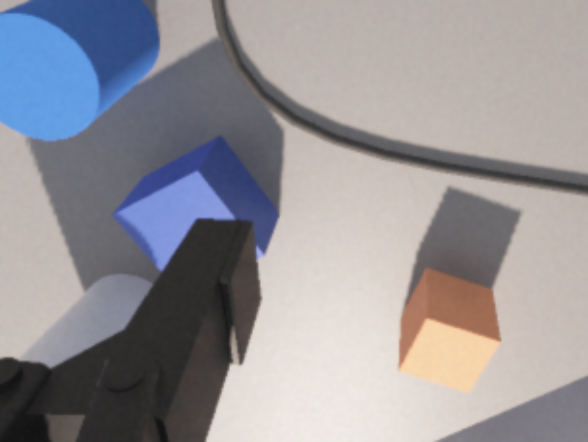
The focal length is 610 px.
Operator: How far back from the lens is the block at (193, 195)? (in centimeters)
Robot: Roughly 28.4 centimeters from the viewpoint.
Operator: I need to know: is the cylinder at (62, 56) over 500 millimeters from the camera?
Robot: no
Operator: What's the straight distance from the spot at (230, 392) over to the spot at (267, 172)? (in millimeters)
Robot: It's about 165 millimeters.
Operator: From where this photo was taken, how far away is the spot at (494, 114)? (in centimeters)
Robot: I'd say 27.2 centimeters.
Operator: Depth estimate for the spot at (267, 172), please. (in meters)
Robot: Maybe 0.313 meters.
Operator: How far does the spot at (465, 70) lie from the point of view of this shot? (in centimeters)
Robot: Looks like 26.3 centimeters.
